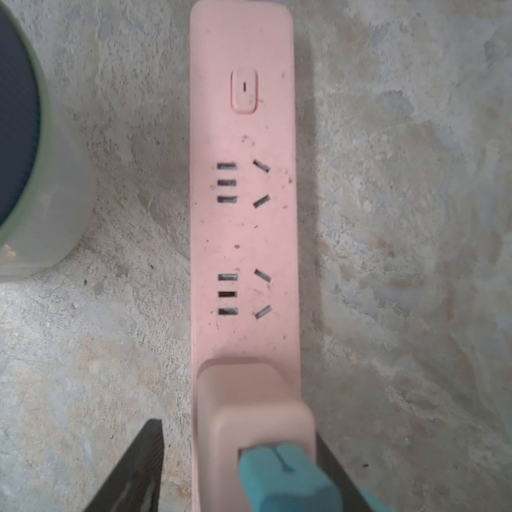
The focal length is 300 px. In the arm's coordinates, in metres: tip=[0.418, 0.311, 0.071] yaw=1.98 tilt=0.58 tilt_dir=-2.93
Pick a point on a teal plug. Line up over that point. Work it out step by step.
Teal plug: at (286, 482)
Where the gripper would land: (226, 433)
Gap right in the picture ≈ 0.008 m
Gap up in the picture ≈ 0.005 m, ignoring height (the point only appears below the landing spot because of the viewpoint)
Picture right, in the arm's axes = (cos(yaw), sin(yaw)) = (cos(1.98), sin(1.98)) = (-0.398, 0.917)
Picture up, in the arm's axes = (-sin(yaw), cos(yaw)) = (-0.917, -0.398)
Move = gap right * picture right + gap up * picture up = 0.008 * (-0.398, 0.917) + 0.005 * (-0.917, -0.398) = (-0.008, 0.005) m
Goal = tip + move = (0.418, 0.311) + (-0.008, 0.005) = (0.410, 0.316) m
Distance to move = sqrt((-0.008)^2 + 0.005^2) = 0.009 m
Lined up to begin with (within 0.02 m)? 0.009 < 0.02, so yes
